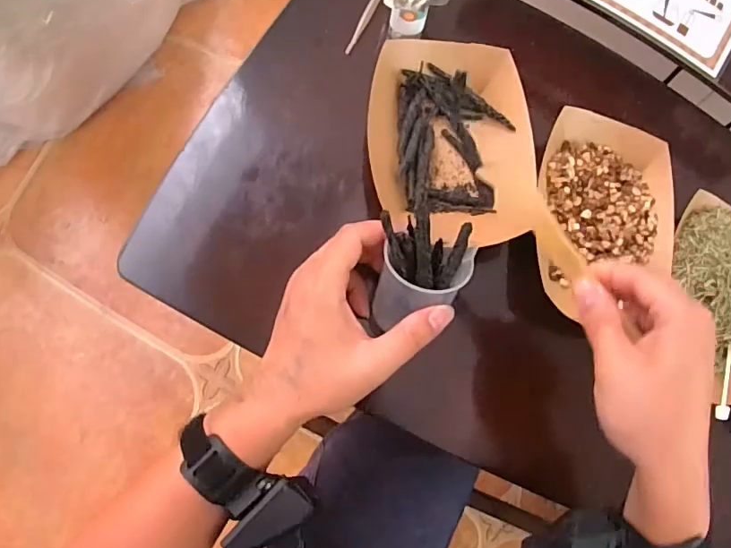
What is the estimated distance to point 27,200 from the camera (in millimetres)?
973

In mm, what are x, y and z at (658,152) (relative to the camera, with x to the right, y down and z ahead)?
(244, -101, 402)

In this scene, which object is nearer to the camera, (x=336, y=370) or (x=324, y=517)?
(x=336, y=370)

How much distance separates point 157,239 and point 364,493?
26.5cm

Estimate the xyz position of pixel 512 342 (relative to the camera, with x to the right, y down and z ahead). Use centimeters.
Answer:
(13.2, 6.1, 47.9)

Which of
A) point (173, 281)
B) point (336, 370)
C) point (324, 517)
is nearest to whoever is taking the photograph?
point (336, 370)

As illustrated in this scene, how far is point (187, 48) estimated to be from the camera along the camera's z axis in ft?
3.425

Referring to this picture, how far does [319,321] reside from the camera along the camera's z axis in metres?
0.313

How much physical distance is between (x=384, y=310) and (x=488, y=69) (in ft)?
0.696

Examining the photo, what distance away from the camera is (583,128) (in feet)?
1.346

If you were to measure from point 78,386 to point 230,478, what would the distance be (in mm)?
786

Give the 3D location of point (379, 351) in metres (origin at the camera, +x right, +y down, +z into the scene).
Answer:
(0.008, 0.045, 0.316)

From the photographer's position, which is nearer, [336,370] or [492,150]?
[336,370]

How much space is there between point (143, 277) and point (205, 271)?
0.159 feet

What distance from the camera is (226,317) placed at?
1.256 ft

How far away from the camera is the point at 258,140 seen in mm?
408

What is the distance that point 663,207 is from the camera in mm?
400

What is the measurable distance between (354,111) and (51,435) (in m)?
0.894

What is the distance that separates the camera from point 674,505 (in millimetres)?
231

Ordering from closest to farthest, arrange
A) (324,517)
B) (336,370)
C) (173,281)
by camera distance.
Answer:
(336,370) < (173,281) < (324,517)

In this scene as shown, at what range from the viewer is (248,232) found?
394 mm

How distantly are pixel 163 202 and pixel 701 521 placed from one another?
1.363ft
